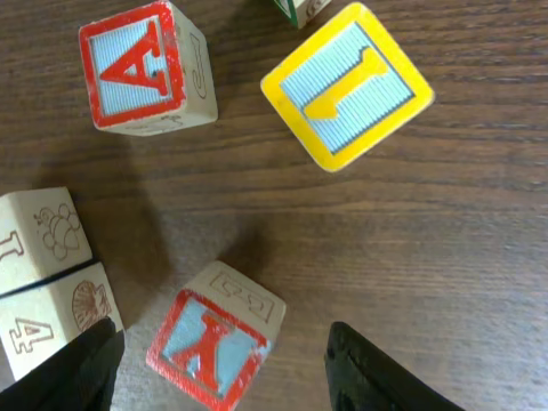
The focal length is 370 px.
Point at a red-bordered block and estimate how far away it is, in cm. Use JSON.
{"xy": [207, 353], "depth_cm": 10.6}
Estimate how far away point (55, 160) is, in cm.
15.0
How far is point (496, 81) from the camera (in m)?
0.106
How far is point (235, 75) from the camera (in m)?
0.126
